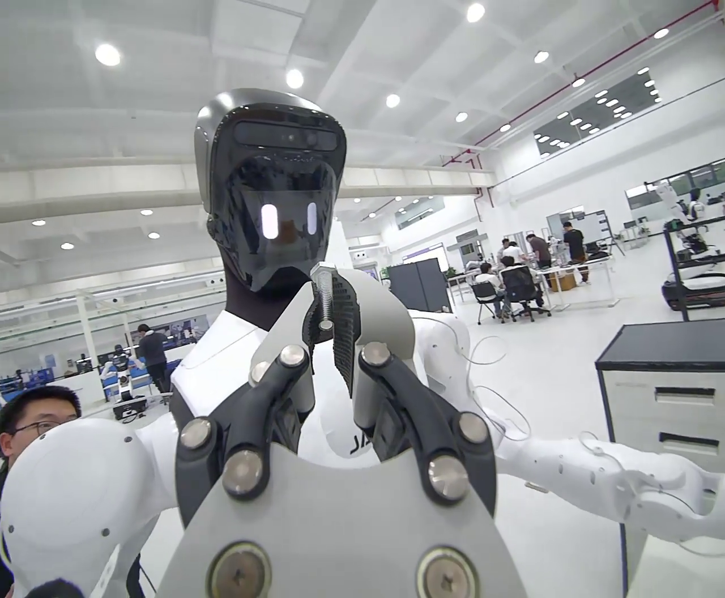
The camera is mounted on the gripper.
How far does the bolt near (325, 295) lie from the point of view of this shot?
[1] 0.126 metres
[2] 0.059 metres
1

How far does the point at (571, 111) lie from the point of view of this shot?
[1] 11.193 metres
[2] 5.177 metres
2

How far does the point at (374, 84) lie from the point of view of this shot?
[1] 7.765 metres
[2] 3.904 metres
2

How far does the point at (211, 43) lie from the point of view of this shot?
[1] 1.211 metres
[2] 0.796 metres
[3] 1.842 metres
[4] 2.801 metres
4

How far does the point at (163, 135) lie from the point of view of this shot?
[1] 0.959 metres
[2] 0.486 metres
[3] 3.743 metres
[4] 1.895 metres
3

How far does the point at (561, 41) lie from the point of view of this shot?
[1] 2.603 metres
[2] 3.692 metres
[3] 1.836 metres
2

